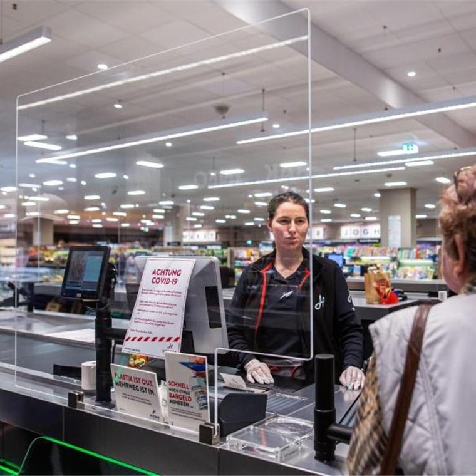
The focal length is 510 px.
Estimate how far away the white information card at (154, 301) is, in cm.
177.0
